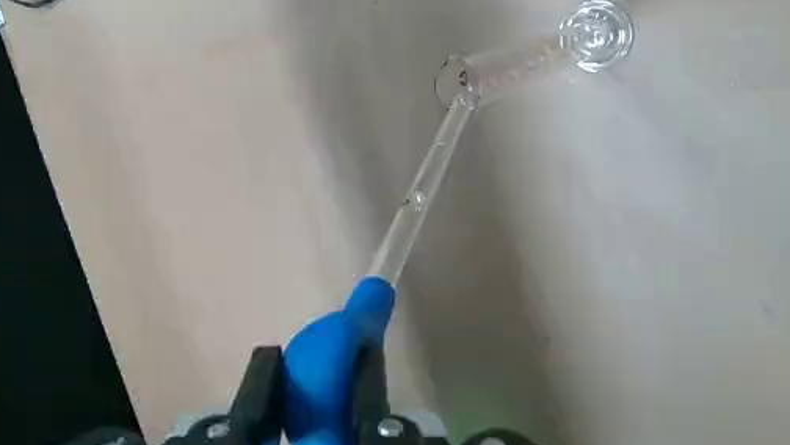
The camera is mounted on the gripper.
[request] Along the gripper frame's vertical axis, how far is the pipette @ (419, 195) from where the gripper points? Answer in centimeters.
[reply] 3.2 centimeters up
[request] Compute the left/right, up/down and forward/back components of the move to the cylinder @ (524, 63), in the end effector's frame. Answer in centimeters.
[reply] 12.0 centimeters right, then 9.2 centimeters up, then 26.1 centimeters forward
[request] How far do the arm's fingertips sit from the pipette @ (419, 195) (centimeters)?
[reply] approx. 10.0 centimeters
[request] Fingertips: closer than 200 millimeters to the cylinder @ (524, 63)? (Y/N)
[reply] N
